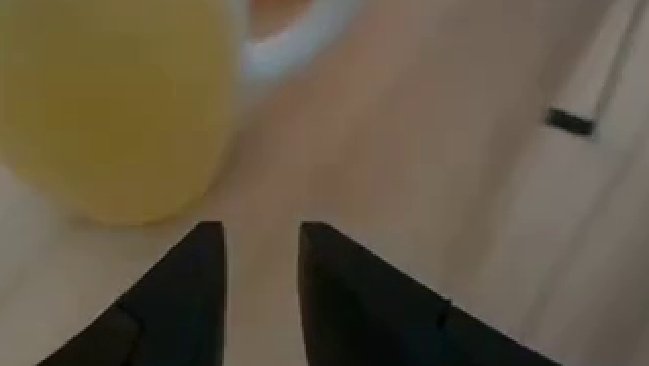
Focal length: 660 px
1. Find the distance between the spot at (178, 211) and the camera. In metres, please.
0.190
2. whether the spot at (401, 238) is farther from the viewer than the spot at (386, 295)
yes
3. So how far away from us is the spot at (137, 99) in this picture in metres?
0.135
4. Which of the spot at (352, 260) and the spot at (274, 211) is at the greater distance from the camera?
spot at (274, 211)
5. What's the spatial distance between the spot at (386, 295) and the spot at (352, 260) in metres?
0.011
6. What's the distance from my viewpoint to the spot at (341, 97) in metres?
0.215
